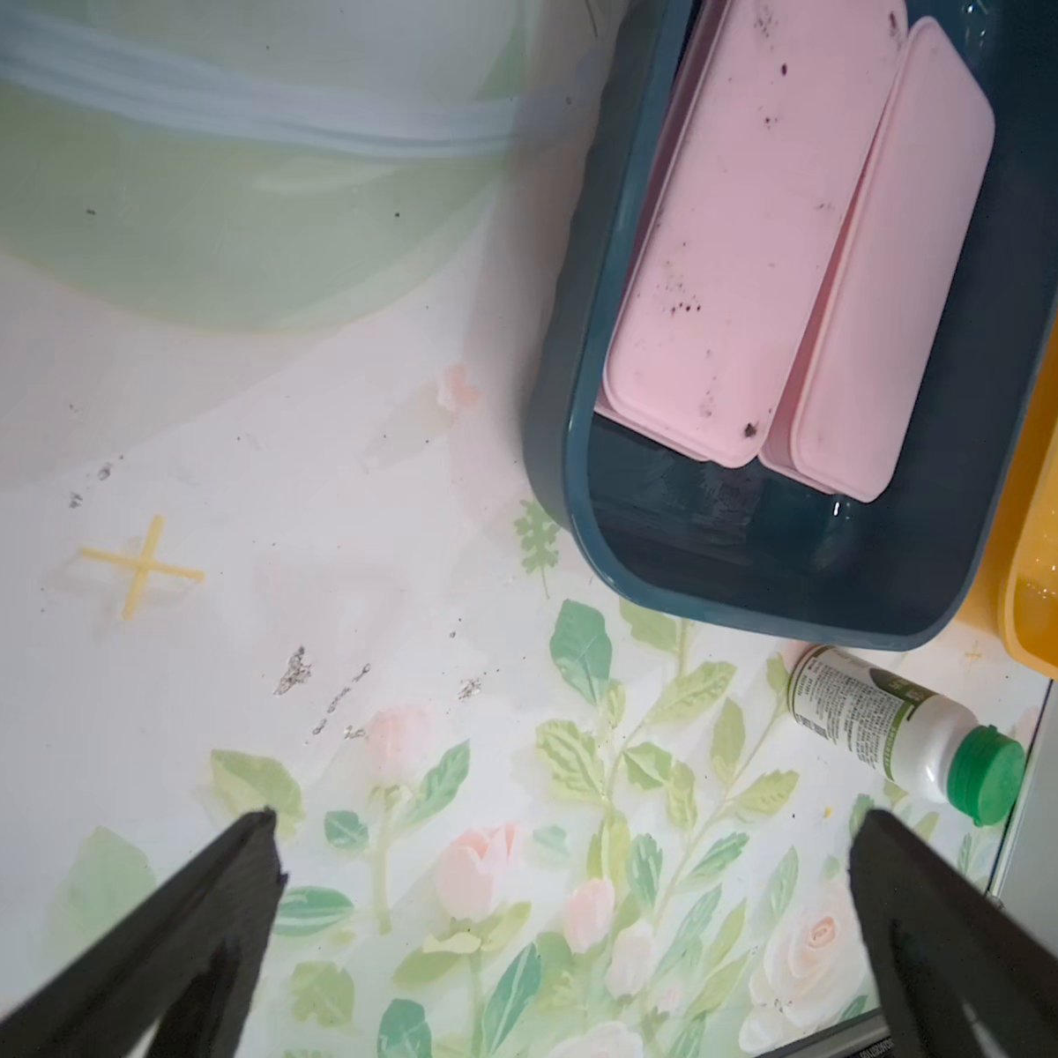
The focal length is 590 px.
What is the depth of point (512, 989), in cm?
28.6
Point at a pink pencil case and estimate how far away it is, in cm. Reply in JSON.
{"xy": [846, 406], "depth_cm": 28.6}
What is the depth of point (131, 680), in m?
0.190
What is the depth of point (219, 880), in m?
0.080
